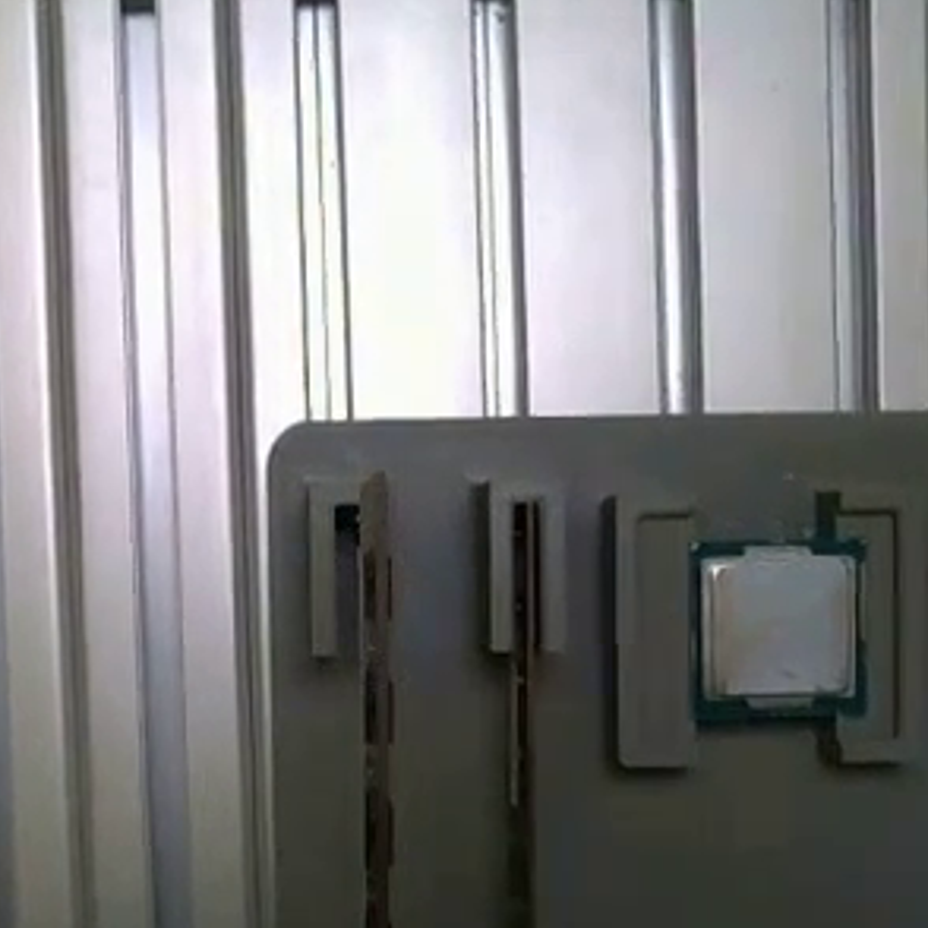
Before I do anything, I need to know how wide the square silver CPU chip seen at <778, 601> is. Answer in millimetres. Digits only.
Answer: 34
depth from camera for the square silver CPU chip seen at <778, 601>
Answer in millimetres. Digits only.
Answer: 258
